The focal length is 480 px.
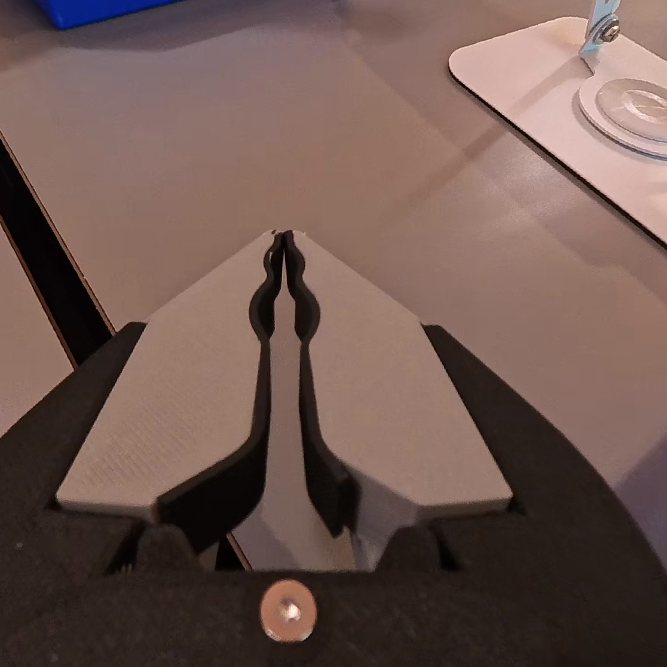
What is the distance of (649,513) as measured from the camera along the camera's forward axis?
199 mm

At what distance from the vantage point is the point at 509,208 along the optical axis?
0.880 feet

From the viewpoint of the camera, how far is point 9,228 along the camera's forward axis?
209 millimetres

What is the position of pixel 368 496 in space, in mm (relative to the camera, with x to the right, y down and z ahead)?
(4, 22, 71)

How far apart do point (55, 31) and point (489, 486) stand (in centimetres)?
36.8

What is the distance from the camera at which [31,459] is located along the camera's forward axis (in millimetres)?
67

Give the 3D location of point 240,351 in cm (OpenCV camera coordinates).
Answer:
(-1.8, 0.3, 8.9)

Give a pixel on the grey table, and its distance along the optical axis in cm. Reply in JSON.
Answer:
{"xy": [209, 110], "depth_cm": 26.8}

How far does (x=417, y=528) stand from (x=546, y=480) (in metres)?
0.020

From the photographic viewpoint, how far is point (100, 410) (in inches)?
2.96

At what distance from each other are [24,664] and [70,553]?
1.3 cm

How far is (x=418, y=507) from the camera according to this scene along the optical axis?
68 millimetres

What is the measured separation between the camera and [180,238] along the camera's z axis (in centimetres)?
22.1

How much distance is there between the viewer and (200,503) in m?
0.068

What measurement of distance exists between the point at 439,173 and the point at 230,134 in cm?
12.2
